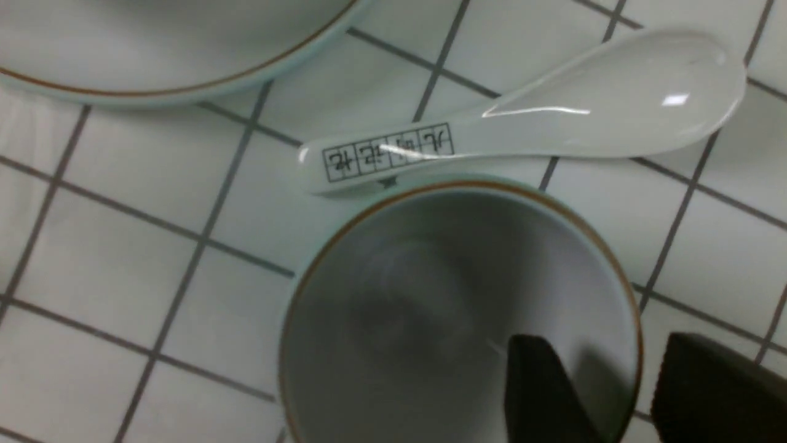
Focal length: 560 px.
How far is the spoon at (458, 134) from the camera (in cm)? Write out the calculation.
Real size: about 13.5 cm
Edge pixels: (298, 170), (745, 70)
Size in the image = sqrt((745 - 298)^2 + (170 - 70)^2) = 458 px
Depth = focal length * real size / size in the image = 560 * 13.5 / 458 = 16.5 cm
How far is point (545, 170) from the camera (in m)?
0.19
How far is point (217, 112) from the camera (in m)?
0.18
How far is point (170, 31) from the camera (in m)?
0.17
